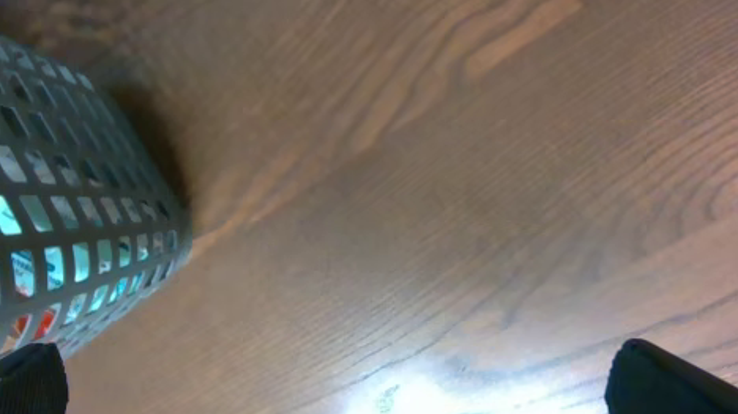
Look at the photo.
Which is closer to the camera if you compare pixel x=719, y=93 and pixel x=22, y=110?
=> pixel x=22, y=110
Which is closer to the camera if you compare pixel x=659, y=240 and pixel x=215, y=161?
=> pixel x=659, y=240
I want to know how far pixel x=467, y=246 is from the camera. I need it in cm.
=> 41.5 cm
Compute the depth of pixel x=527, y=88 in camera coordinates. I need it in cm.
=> 39.9 cm
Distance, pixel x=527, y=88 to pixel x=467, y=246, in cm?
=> 13.1 cm
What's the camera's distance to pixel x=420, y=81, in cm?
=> 41.7 cm
